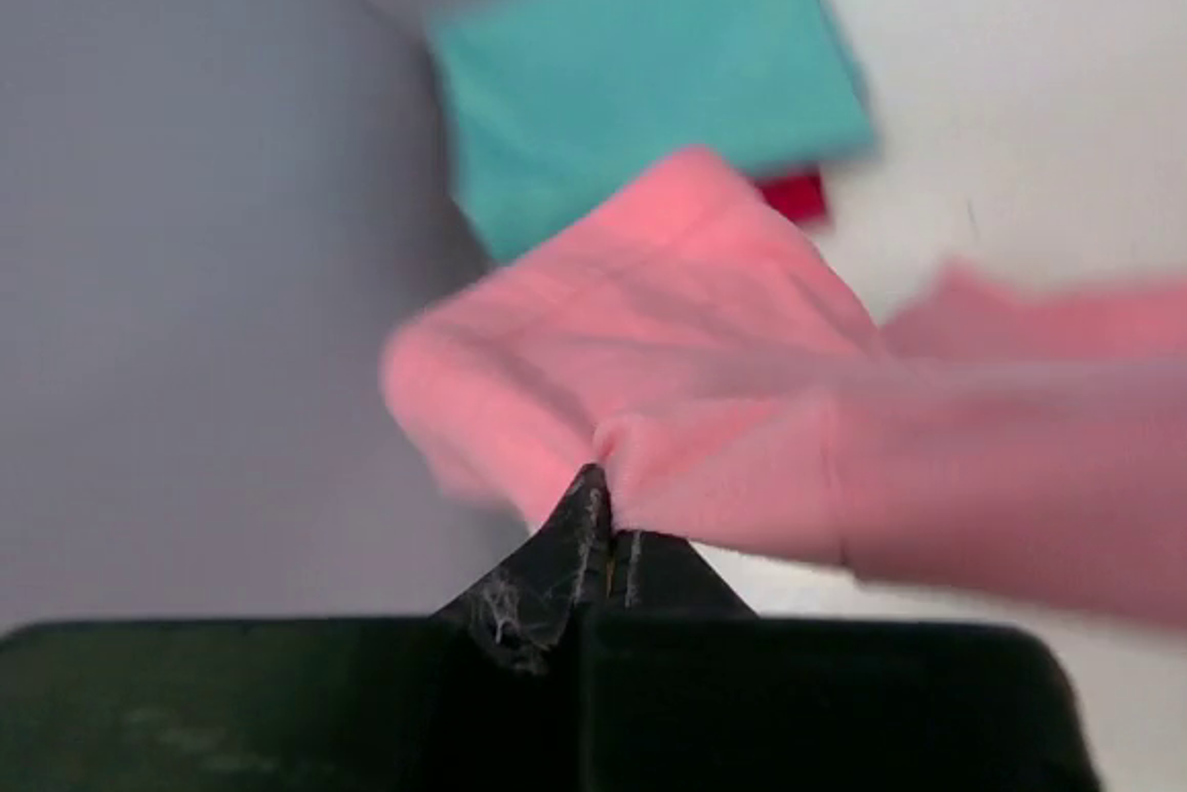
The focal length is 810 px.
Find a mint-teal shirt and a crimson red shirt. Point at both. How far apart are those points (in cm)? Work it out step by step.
Mint-teal shirt: pixel (636, 83), depth ≈ 52.3 cm
Crimson red shirt: pixel (796, 200), depth ≈ 52.2 cm
Difference in the image plane ≈ 12.9 cm
Depth difference = 52.3 − 52.2 = 0.1 cm
Total distance = √(difference in the image plane² + depth difference²) = √(12.9² + 0.1²) = 12.9 cm
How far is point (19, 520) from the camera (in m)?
0.292
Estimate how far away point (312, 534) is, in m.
0.415
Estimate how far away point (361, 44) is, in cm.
55.8
